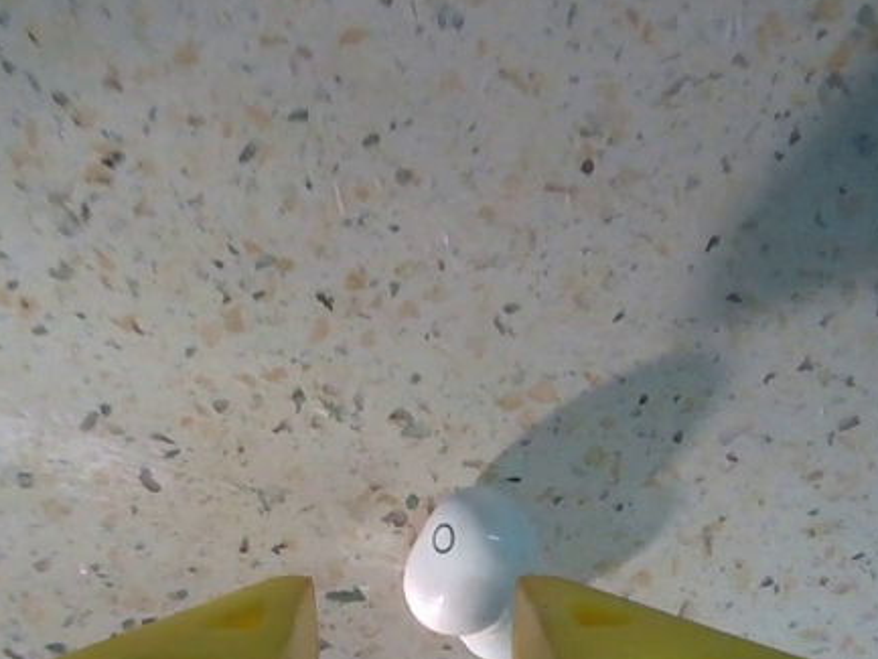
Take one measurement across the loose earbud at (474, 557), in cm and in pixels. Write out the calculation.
True size ≈ 2.1 cm
Opposite edges: (451, 635), (495, 489)
Apparent size = √((495 − 451)² + (635 − 489)²) = 152 px
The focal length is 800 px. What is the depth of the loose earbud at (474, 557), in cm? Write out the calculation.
Depth = focal length × true size / apparent size = 800 × 2.1 / 152 = 11.1 cm
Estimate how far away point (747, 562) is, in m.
0.125
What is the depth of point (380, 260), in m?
0.110
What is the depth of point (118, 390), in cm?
10.9
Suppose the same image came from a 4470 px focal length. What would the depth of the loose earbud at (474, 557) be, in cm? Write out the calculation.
Depth = focal length × true size / apparent size = 4470 × 2.1 / 152 = 61.8 cm
